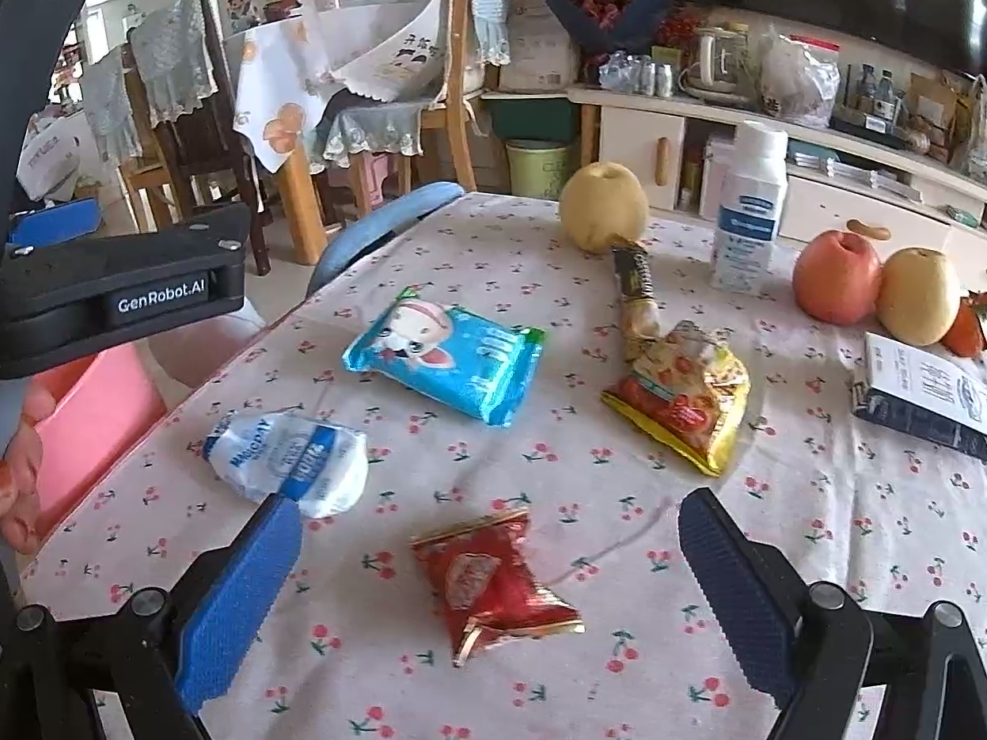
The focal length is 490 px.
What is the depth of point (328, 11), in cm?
101.0
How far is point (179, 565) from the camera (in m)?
0.196
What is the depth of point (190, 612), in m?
0.063
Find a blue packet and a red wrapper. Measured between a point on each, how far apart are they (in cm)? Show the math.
Blue packet: at (475, 366), depth ≈ 27.4 cm
Red wrapper: at (484, 584), depth ≈ 16.3 cm
Gap across the image ≈ 7.8 cm
Depth gap = 27.4 - 16.3 = 11.1 cm
Straight-line distance = sqrt(gap across the image^2 + depth gap^2) = sqrt(7.8^2 + 11.1^2) = 13.6 cm
